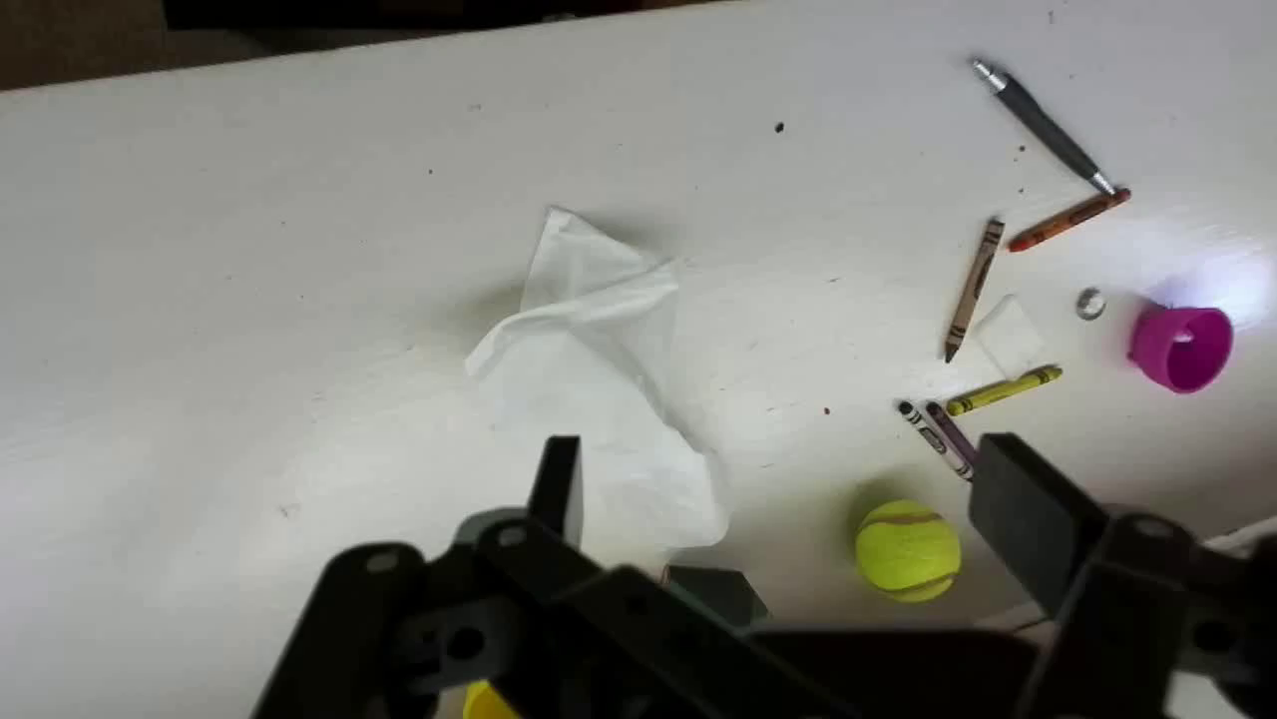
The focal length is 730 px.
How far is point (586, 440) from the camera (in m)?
0.38
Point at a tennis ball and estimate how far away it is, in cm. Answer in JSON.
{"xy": [906, 540], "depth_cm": 44.6}
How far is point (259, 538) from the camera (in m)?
0.39
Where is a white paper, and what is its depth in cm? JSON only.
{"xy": [570, 362], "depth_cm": 36.7}
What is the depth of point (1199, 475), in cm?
57.0
